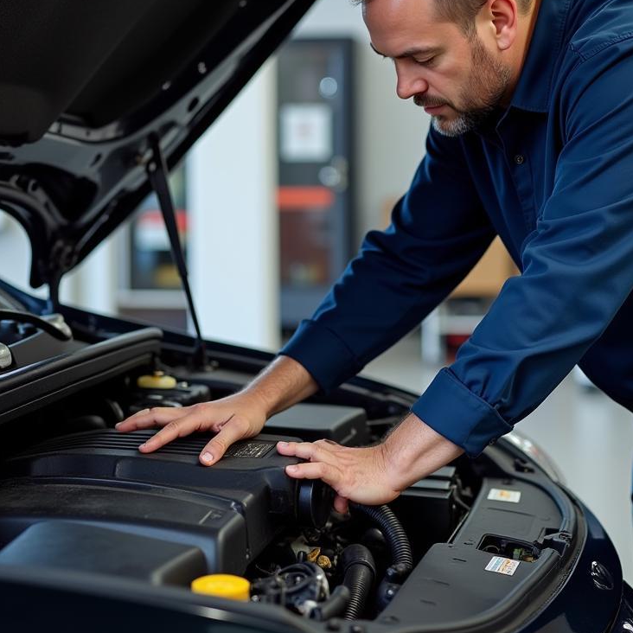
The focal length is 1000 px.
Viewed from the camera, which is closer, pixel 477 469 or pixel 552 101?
pixel 552 101

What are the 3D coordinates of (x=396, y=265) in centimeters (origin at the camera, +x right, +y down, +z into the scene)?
(15, -9, 182)

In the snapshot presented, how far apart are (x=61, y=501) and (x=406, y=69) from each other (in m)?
0.76

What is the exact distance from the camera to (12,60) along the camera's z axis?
1.54 meters

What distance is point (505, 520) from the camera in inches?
58.0

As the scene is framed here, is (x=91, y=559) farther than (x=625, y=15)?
No

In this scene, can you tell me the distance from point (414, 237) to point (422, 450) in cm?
61

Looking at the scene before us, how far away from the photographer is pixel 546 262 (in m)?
1.25

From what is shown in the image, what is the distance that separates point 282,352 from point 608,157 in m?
0.71

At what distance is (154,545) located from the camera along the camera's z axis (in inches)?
42.5

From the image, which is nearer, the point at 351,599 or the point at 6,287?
the point at 351,599

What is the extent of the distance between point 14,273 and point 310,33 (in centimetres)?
325

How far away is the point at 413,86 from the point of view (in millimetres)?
1440

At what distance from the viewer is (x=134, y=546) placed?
1.07 m

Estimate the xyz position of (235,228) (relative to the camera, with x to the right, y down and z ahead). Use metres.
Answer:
(-0.39, -0.42, 4.84)

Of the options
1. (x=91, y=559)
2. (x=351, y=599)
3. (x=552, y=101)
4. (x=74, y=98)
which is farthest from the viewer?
(x=74, y=98)

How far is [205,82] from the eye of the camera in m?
1.87

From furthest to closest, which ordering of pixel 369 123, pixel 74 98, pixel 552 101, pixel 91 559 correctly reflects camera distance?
pixel 369 123
pixel 74 98
pixel 552 101
pixel 91 559

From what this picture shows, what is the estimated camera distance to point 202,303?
4.92m

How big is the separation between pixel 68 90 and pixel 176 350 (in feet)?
1.90

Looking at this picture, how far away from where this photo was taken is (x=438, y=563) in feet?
4.14

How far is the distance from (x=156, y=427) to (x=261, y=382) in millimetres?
217

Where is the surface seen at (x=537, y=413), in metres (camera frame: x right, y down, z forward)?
(1.09, 0.48, 4.96)
